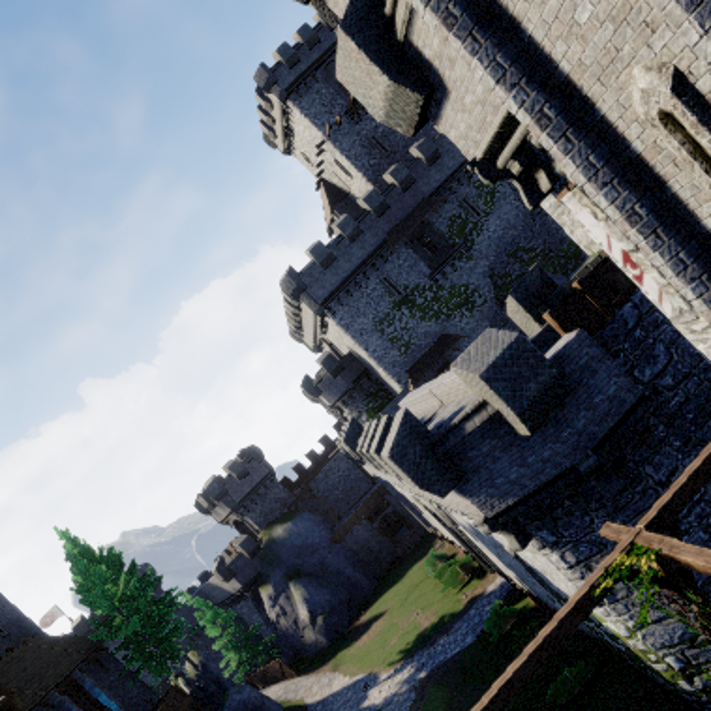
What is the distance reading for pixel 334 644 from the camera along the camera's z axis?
47.3 m

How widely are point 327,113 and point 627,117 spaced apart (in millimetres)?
52016

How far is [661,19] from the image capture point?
7297mm

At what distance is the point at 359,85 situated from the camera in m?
11.7

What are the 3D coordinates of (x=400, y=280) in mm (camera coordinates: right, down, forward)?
(3756, -5643, 49562)

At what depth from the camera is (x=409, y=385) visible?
48.2m

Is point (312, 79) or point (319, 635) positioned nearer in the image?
point (319, 635)

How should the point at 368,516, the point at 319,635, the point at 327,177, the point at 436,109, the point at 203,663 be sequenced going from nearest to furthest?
1. the point at 436,109
2. the point at 203,663
3. the point at 319,635
4. the point at 368,516
5. the point at 327,177

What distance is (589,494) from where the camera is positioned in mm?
14006

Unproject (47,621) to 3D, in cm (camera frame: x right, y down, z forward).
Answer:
(-3610, 3163, 6879)

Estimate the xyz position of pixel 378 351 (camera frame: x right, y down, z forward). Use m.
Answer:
(1.91, 0.03, 48.52)

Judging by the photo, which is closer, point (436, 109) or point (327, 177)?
point (436, 109)

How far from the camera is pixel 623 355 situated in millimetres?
14732

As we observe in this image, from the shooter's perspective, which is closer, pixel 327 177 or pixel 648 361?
pixel 648 361

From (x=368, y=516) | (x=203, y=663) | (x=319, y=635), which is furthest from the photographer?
(x=368, y=516)

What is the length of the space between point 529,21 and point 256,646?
52.5m

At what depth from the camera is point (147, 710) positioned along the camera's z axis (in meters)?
34.8

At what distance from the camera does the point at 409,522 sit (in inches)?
2132

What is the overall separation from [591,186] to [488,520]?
891 cm

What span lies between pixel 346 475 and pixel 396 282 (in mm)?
22236

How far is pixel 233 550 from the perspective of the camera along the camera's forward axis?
200 ft

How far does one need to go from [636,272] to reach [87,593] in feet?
118

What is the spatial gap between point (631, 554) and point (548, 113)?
7150mm
